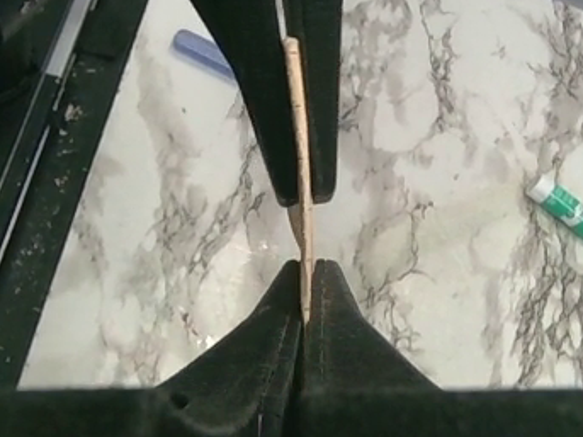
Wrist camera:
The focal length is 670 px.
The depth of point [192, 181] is 0.42 m.
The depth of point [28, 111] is 0.40 m.
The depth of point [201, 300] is 0.39 m.
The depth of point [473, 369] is 0.42 m.
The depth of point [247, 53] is 0.10 m.
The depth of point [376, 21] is 0.51 m.
